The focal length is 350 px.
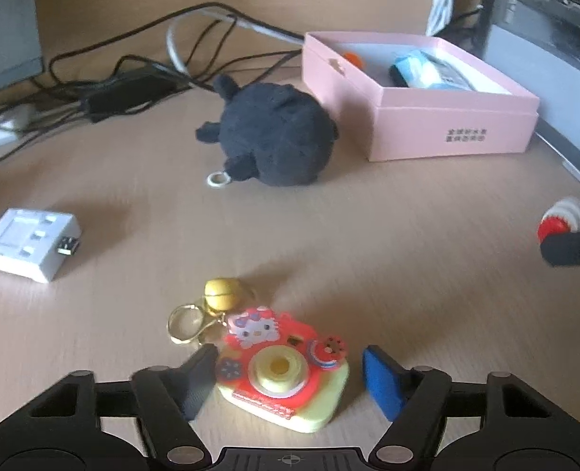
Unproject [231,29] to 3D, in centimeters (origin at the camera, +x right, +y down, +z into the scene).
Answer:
(-6.8, -24.4, 36.6)

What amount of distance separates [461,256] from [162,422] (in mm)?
211

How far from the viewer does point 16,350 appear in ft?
0.508

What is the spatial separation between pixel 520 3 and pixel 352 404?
0.547 metres

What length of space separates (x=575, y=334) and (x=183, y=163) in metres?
0.323

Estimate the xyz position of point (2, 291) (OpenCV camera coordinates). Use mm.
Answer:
(-197, 33, 182)

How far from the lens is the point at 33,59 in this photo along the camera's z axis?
234 mm

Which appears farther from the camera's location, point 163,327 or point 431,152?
point 431,152

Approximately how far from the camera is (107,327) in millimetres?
173

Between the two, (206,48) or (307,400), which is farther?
(206,48)

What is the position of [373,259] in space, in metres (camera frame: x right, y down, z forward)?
(0.051, 0.014, 0.214)

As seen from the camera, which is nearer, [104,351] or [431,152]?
[104,351]

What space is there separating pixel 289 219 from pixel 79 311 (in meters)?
0.145

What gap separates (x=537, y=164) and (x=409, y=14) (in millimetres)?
285

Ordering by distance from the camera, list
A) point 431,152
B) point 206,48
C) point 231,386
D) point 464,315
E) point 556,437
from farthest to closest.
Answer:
point 206,48 > point 431,152 > point 464,315 > point 231,386 > point 556,437

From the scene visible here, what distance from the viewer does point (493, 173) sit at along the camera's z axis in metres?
0.297

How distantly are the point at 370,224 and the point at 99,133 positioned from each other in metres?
0.286

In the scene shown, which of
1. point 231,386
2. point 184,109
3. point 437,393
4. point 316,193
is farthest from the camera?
point 184,109

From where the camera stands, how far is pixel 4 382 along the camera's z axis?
13.9 cm

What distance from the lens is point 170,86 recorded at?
1.234ft

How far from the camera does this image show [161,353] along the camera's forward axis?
164 mm

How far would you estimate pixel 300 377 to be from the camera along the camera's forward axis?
133mm

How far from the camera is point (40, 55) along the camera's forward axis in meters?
0.235
